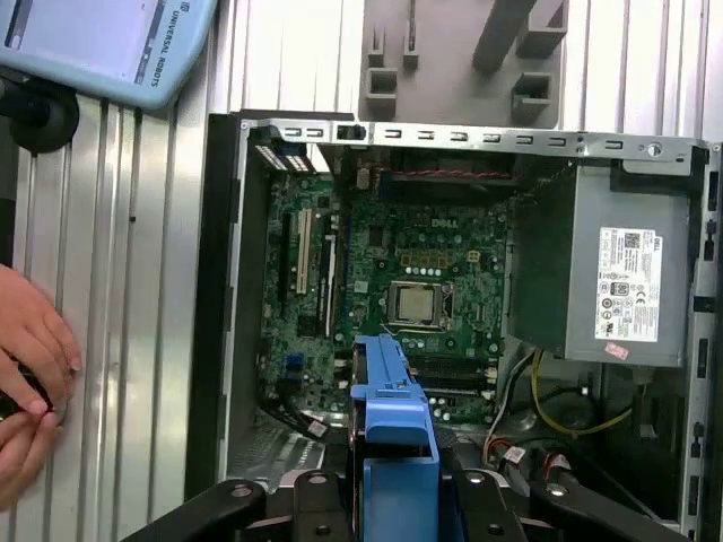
Which one is deeper in the image, the motherboard at (363, 264) or the white sticker at (630, 253)? Reply in plain English.
=> That's the motherboard.
Give your best guess for how wide the white sticker at (630, 253) is. (Unit: centimeters) No need to be exact. Reply in plain English.
=> Just about 4 cm.
Give an estimate of the overall length of the white sticker at (630, 253). (Unit: centimeters) No need to be exact. Reply in plain English.
=> It's about 8 cm long.
